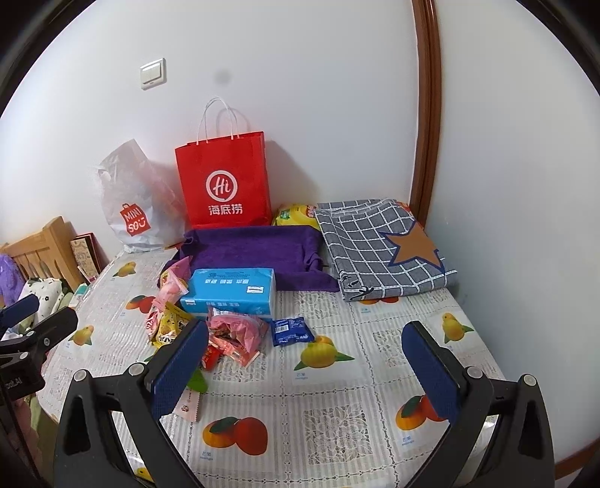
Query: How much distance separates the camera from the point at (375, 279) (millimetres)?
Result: 415 mm.
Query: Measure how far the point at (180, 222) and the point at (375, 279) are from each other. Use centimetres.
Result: 53.6 cm.
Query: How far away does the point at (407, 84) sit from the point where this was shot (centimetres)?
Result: 48.9 cm.
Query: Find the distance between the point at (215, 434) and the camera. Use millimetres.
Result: 207 mm.
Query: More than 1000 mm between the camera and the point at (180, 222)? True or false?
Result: False.
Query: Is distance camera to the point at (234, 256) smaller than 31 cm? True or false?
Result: False.
